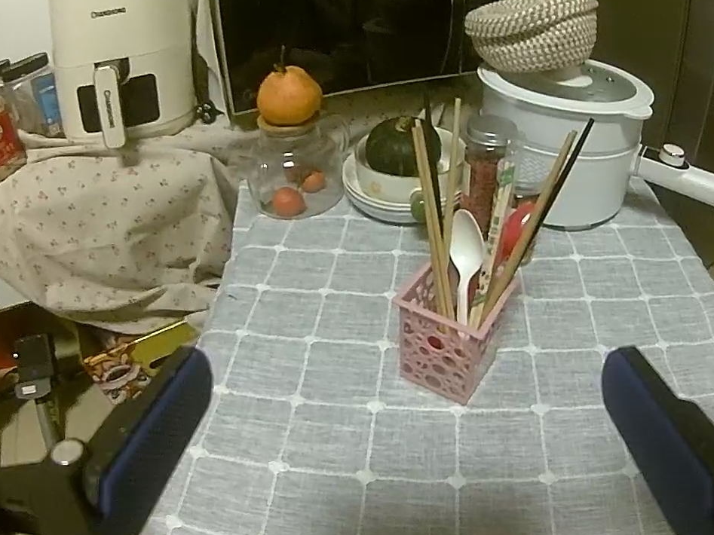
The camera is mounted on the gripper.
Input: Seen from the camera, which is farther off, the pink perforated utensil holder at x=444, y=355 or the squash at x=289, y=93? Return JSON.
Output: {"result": "squash"}
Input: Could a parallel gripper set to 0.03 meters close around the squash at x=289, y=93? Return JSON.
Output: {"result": false}
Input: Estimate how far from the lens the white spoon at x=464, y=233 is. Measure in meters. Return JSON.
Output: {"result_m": 0.376}
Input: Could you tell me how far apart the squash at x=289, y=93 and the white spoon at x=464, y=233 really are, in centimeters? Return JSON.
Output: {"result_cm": 28.5}
